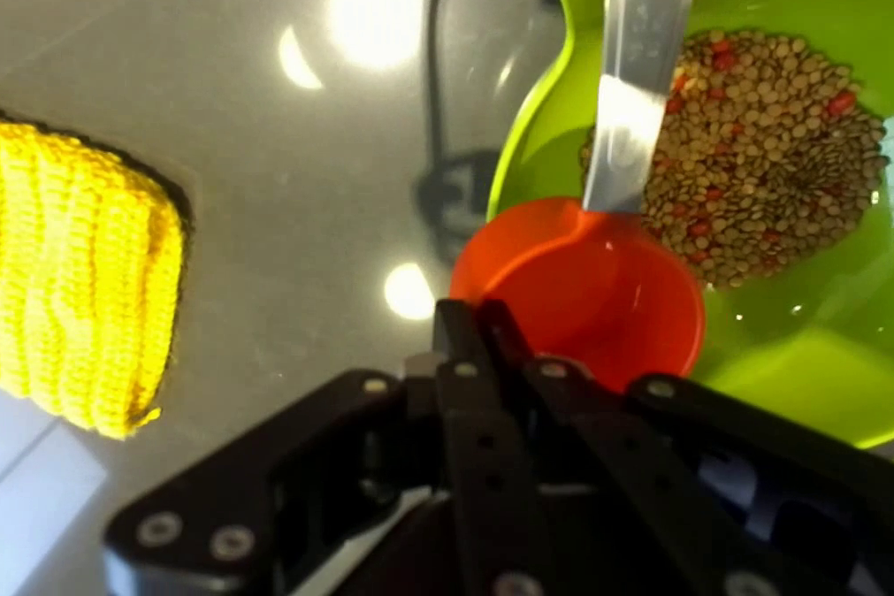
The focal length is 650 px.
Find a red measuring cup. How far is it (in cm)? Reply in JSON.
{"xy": [599, 292], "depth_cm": 17.9}
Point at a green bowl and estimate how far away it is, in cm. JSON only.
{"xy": [812, 354], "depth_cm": 27.1}
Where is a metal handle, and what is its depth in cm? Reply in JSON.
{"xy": [646, 33], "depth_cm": 13.3}
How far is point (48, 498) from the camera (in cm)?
47.1
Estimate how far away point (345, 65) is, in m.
0.310
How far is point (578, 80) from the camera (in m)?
0.257
